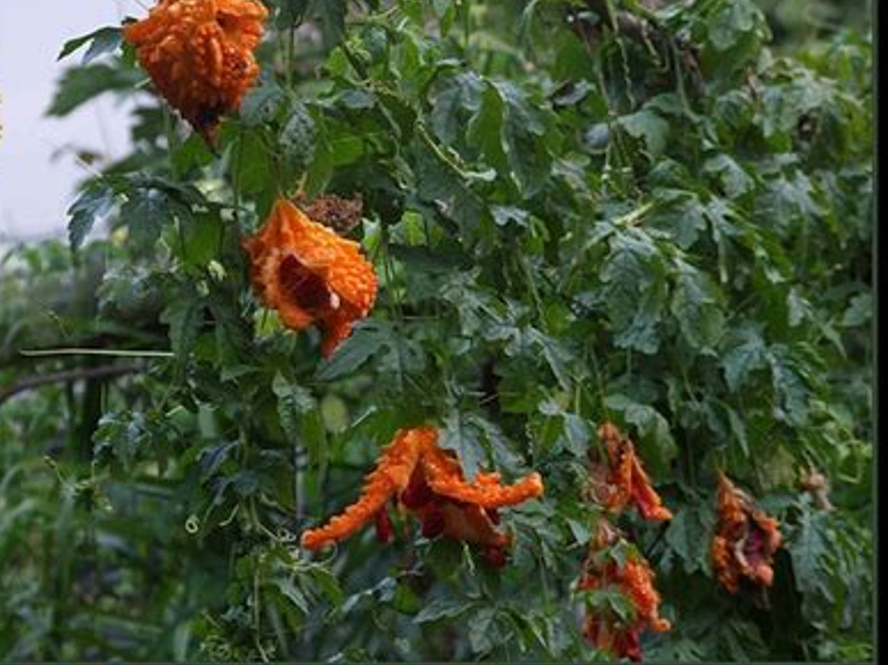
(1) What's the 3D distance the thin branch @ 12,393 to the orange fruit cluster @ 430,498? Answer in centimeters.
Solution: 105.3 cm
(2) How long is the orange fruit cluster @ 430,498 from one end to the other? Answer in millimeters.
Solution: 106 mm
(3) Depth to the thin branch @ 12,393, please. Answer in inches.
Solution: 90.2 in
